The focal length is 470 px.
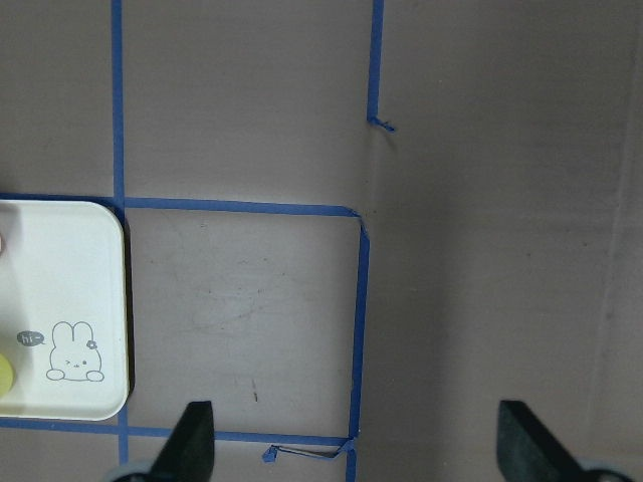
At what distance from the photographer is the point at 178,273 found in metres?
0.462

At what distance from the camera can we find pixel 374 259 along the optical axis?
0.457 meters

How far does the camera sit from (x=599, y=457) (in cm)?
48.3

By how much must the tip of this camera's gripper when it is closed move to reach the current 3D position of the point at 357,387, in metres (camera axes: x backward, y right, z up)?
(-0.315, 0.021, -0.090)

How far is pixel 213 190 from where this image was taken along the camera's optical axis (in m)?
0.450

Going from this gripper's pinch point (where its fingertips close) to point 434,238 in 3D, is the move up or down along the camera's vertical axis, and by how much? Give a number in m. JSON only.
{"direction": "up", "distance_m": 0.062}

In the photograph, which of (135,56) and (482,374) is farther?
(482,374)

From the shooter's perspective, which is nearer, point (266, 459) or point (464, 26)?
point (464, 26)

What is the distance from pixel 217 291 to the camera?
0.464 meters

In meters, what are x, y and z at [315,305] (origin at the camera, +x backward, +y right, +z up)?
(-0.465, -0.008, -0.063)

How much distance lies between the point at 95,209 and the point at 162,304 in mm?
112

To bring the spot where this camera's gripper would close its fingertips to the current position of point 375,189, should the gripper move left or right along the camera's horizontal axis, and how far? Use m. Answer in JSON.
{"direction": "right", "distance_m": 0.037}

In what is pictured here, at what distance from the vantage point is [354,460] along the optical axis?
487 millimetres

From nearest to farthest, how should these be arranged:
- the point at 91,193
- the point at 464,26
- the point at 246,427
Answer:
the point at 464,26 < the point at 91,193 < the point at 246,427

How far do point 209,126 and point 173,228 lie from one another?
0.345 ft

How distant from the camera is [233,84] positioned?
0.436 meters

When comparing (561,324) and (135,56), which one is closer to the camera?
(135,56)

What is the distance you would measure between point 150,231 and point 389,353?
267 mm

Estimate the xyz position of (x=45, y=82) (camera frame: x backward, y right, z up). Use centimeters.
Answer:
(-43.9, -26.3, 15.2)

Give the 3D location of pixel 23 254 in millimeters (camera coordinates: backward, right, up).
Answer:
(-461, -298, -12)

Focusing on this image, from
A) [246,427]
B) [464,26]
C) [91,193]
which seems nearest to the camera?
[464,26]

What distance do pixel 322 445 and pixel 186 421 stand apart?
0.392 meters

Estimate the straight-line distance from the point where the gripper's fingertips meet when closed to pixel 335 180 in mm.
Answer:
309

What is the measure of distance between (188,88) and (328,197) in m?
0.166

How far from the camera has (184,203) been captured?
0.453 m

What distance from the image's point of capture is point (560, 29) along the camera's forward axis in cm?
42.4

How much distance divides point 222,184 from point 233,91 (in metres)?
0.087
